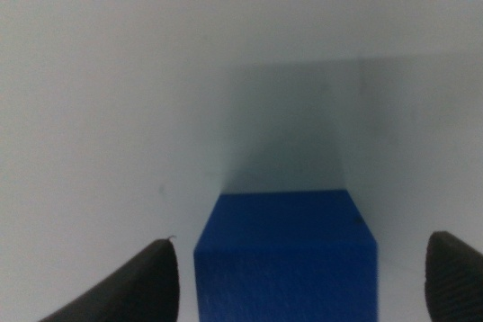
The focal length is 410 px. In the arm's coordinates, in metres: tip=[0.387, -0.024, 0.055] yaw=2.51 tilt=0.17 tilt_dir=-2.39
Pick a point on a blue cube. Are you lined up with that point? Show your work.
Blue cube: at (287, 261)
Where the gripper would land: (305, 261)
Error right in the image ≈ -0.005 m
Error up in the image ≈ 0.002 m
Image right, in the arm's axes = (cos(yaw), sin(yaw)) = (cos(2.51), sin(2.51)) = (-0.807, 0.590)
Image up, in the arm's axes = (-sin(yaw), cos(yaw)) = (-0.590, -0.807)
Move = error right · image right + error up · image up = -0.005 · (-0.807, 0.590) + 0.002 · (-0.590, -0.807) = (0.003, -0.005) m
New position = tip + move = (0.387, -0.024) + (0.003, -0.005) = (0.390, -0.029) m
Length of the move = √(0.003² + (-0.005)²) = 0.006 m
Lined up (within 0.02 m)? 0.006 < 0.02, so yes
